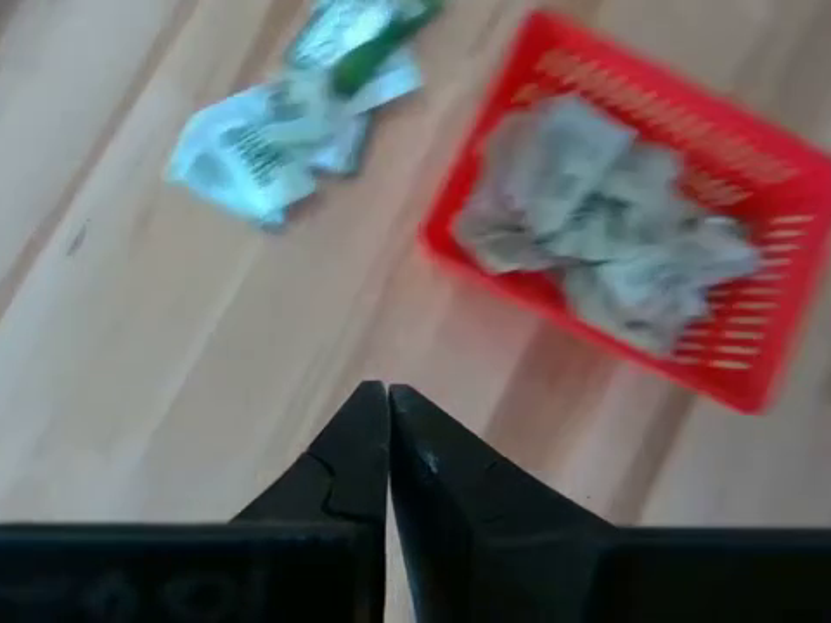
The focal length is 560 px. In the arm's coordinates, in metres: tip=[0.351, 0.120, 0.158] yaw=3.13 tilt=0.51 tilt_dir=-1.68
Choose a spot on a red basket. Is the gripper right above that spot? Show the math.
Red basket: pixel (762, 179)
Going straight down, the gripper lands at: (347, 411)
Gap right in the picture ≈ 0.185 m
Gap up in the picture ≈ 0.102 m
Picture right, in the arm's axes = (cos(yaw), sin(yaw)) = (cos(3.13), sin(3.13)) = (-1.000, 0.012)
Picture up, in the arm's axes = (-sin(yaw), cos(yaw)) = (-0.012, -1.000)
Move = gap right × picture right + gap up × picture up = 0.185 × (-1.000, 0.012) + 0.102 × (-0.012, -1.000) = (-0.186, -0.100) m
Target = tip + move = (0.351, 0.120) + (-0.186, -0.100) = (0.165, 0.020) m
Length of the move = √((-0.186)² + (-0.100)²) = 0.211 m
Lined up (within 0.02 m)? 0.211 ≥ 0.02, so no
